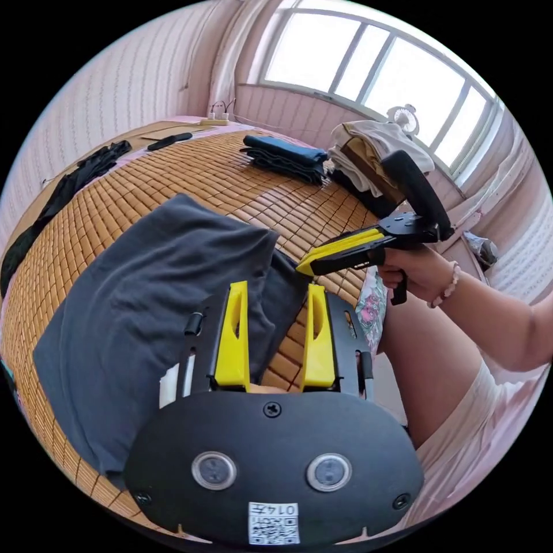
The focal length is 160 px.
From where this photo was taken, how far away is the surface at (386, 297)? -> Roughly 0.29 m
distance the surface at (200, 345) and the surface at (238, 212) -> Roughly 0.28 m
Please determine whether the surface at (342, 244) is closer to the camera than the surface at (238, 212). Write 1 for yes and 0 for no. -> 1
